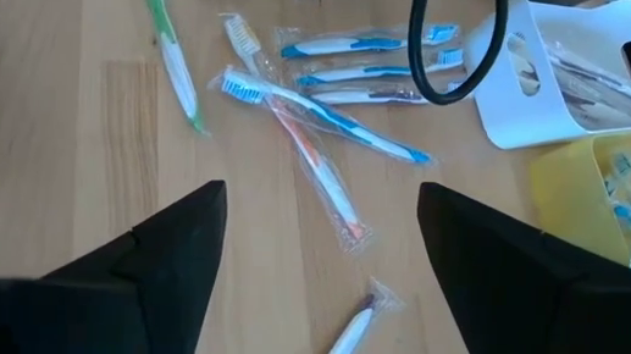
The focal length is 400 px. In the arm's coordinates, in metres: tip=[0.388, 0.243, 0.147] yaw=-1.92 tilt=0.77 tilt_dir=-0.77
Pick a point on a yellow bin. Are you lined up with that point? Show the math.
Yellow bin: at (577, 217)
Going straight down, the gripper lands at: (212, 238)
Error right in the picture ≈ 0.311 m
Error up in the picture ≈ 0.023 m
Picture right, in the arm's axes = (cos(yaw), sin(yaw)) = (cos(-1.92), sin(-1.92)) = (-0.342, -0.940)
Picture up, in the arm's axes = (-sin(yaw), cos(yaw)) = (0.940, -0.342)
Move = error right × picture right + error up × picture up = 0.311 × (-0.342, -0.940) + 0.023 × (0.940, -0.342) = (-0.085, -0.300) m
Goal = tip + move = (0.388, 0.243) + (-0.085, -0.300) = (0.303, -0.057) m
Length of the move = √((-0.085)² + (-0.300)²) = 0.312 m
Lined up (within 0.02 m)? 0.312 ≥ 0.02, so no
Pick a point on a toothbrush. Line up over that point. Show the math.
Toothbrush: at (154, 6)
Going straight down, the gripper lands at: (212, 238)
Error right in the picture ≈ -0.053 m
Error up in the picture ≈ 0.153 m
Picture right, in the arm's axes = (cos(yaw), sin(yaw)) = (cos(-1.92), sin(-1.92)) = (-0.342, -0.940)
Picture up, in the arm's axes = (-sin(yaw), cos(yaw)) = (0.940, -0.342)
Move = error right × picture right + error up × picture up = -0.053 × (-0.342, -0.940) + 0.153 × (0.940, -0.342) = (0.162, -0.003) m
Goal = tip + move = (0.388, 0.243) + (0.162, -0.003) = (0.550, 0.240) m
Length of the move = √(0.162² + (-0.003)²) = 0.162 m
Lined up before moving (within 0.02 m)? 0.162 ≥ 0.02, so no
